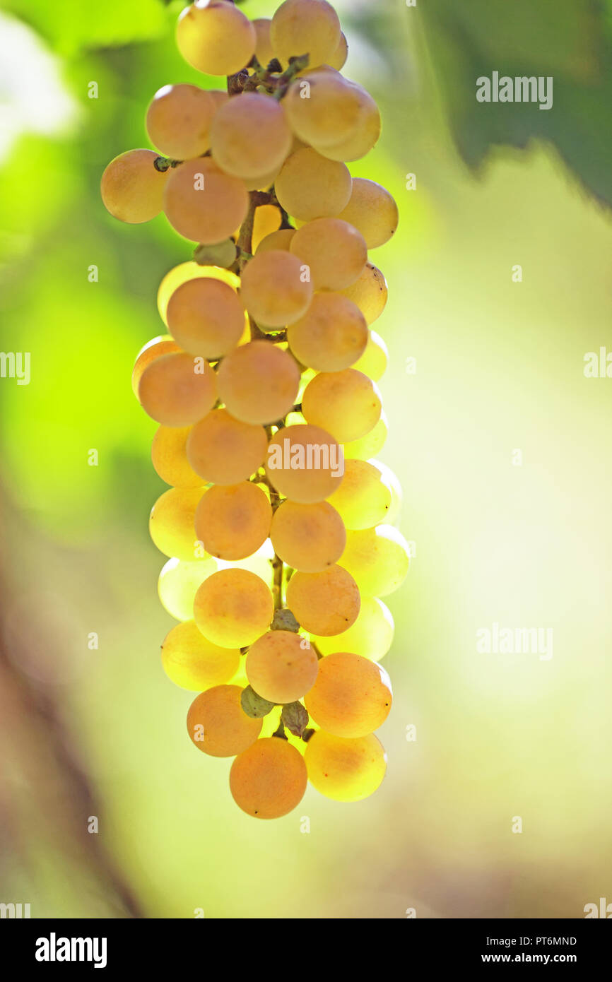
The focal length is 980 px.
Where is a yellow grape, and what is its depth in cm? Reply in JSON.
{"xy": [350, 695], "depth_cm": 18.4}
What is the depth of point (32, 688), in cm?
26.0
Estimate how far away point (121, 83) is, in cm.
25.5
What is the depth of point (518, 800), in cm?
26.5
